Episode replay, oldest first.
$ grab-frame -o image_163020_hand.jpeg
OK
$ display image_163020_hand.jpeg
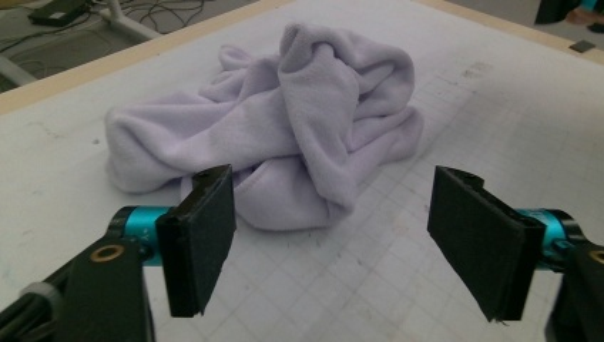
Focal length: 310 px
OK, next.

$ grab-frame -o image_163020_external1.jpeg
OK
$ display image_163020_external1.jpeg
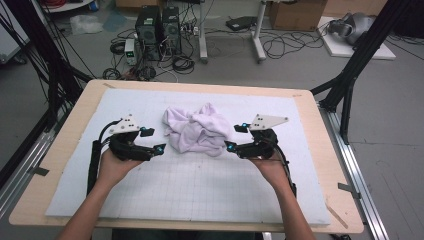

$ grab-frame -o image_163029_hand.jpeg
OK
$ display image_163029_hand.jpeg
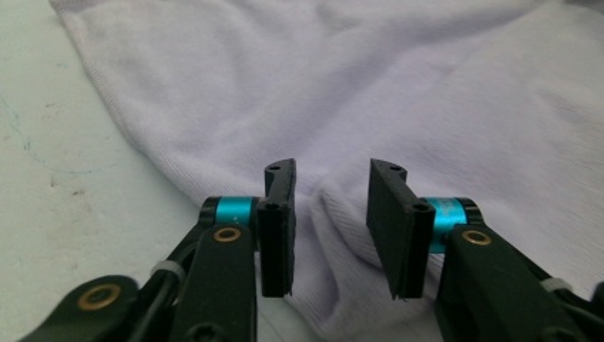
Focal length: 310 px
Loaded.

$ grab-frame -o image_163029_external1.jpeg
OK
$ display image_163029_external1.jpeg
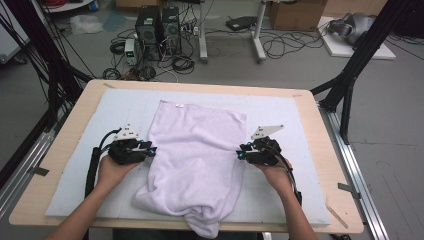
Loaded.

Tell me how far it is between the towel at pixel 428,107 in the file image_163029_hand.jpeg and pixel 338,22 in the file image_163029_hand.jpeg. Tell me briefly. 4.1 inches or so.
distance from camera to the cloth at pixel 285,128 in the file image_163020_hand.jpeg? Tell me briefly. Roughly 8.0 inches.
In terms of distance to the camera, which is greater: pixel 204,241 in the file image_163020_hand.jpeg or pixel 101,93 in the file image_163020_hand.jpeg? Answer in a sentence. Pixel 101,93 in the file image_163020_hand.jpeg is more distant.
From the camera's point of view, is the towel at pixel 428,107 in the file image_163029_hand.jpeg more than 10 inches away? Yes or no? No
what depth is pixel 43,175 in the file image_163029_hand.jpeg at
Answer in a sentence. I'd estimate 5.8 inches.
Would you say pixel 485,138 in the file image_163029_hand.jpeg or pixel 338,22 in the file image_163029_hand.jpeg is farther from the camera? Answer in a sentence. Pixel 338,22 in the file image_163029_hand.jpeg lies farther out.
